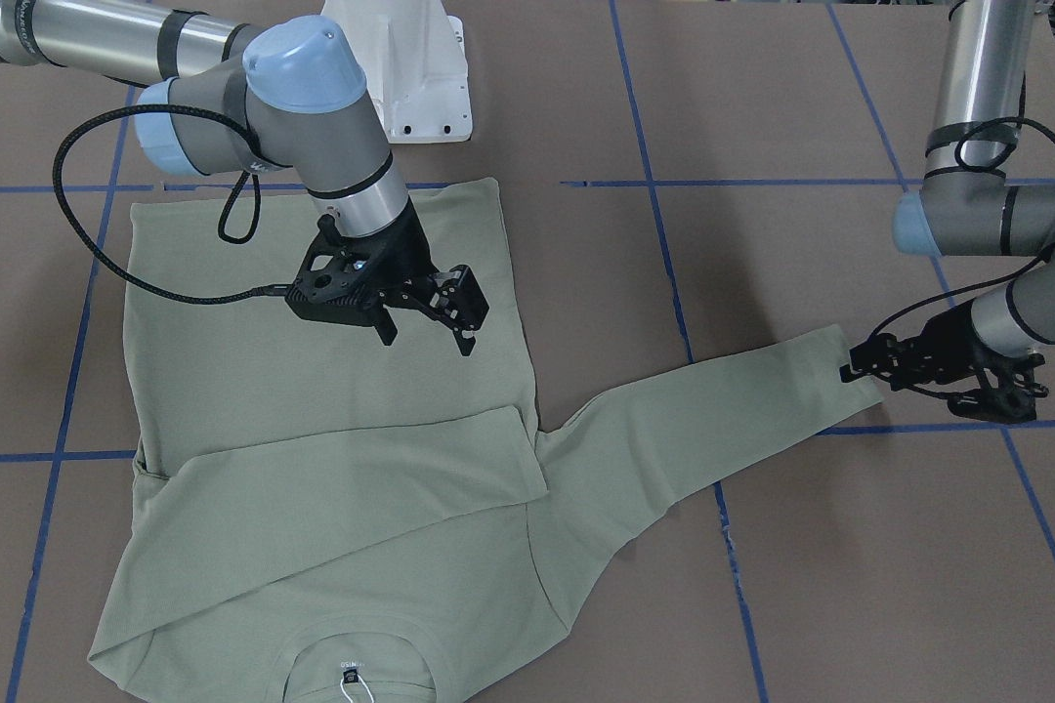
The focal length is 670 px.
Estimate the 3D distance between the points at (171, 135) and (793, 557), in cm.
79.9
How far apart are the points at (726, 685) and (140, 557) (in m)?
0.66
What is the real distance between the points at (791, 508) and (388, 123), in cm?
76.0
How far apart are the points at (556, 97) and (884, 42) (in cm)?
61.6
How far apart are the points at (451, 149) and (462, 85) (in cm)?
12.1
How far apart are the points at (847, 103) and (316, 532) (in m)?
1.09
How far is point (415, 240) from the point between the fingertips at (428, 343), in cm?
14.6
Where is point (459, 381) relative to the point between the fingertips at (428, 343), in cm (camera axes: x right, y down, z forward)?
3.8, 4.6, 17.8
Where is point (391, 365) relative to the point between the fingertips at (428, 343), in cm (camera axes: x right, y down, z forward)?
-5.0, 2.5, 18.2
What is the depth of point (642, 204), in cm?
101.2
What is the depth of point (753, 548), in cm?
80.1
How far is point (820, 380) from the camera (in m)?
0.89
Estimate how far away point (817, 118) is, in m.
1.10
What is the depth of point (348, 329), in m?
0.89
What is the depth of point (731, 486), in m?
0.83
